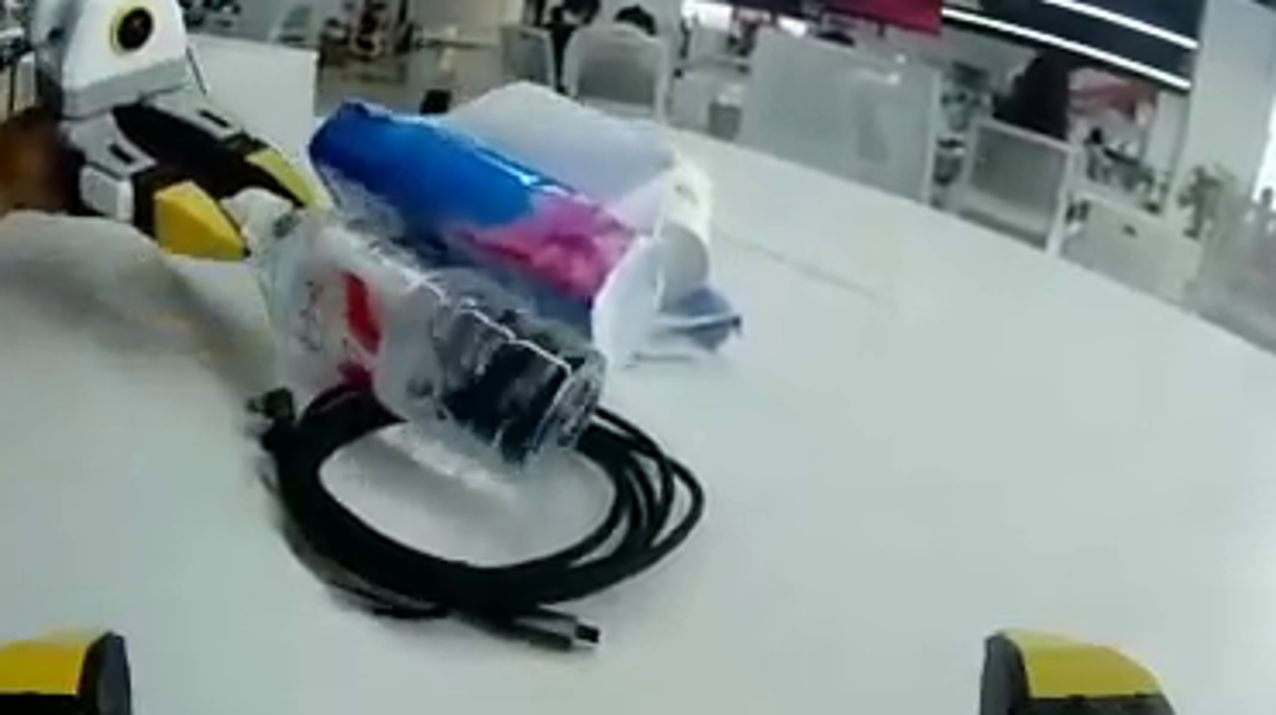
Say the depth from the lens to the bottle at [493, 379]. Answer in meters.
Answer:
0.231 m
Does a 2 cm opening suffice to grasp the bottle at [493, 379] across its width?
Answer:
No
